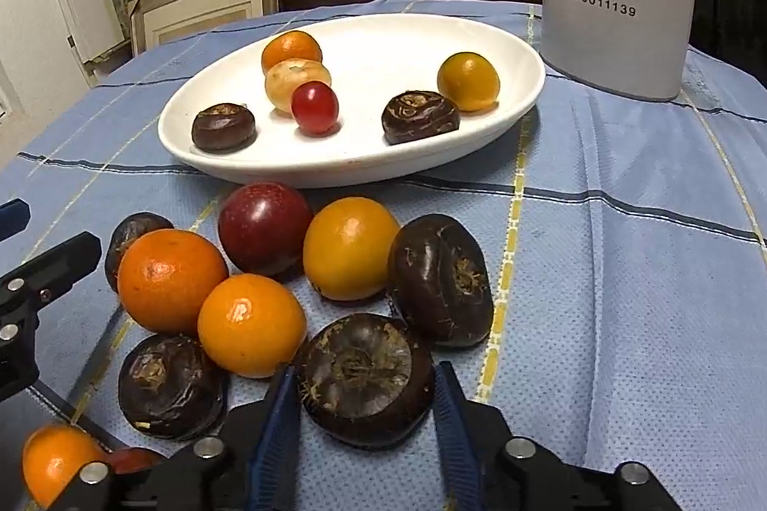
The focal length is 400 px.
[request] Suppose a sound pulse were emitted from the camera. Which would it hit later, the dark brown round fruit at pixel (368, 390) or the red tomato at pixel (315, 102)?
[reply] The red tomato
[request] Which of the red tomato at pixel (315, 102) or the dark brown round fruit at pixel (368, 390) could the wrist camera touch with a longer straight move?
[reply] The red tomato
